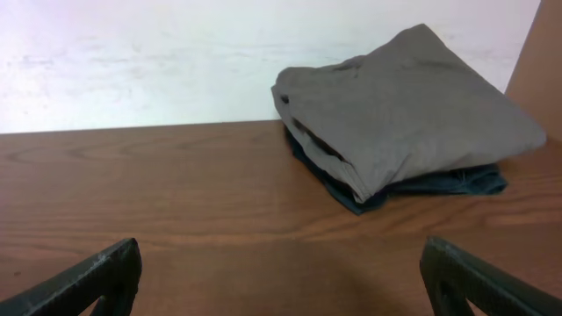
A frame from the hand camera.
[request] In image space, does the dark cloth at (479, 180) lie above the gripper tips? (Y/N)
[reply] Y
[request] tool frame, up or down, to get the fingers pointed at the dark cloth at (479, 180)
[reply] down
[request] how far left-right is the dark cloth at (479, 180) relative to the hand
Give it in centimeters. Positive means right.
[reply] +27
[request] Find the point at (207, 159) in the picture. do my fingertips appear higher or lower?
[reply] lower
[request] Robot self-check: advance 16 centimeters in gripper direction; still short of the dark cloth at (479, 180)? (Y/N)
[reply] Y
